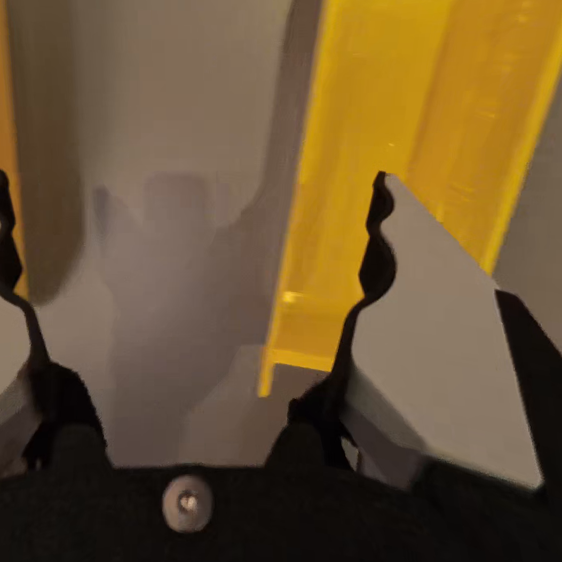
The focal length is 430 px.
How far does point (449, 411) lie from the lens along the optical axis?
7.4cm

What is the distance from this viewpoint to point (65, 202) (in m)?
0.32

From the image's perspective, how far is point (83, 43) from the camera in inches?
10.42

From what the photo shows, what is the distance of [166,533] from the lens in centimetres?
5.1

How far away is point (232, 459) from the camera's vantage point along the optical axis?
444 millimetres

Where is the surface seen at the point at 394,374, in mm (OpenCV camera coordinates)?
(17, 14, 77)

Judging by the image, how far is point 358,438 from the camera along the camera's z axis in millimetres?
83

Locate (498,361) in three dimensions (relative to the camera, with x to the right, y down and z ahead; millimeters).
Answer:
(34, 12, 82)

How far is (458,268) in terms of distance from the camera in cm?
9.8

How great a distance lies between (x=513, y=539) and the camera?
62 millimetres

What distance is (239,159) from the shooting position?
12.30 inches

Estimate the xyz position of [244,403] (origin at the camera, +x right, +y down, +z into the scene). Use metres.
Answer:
(-0.039, 0.106, 0.415)

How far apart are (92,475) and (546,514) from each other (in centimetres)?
5.5
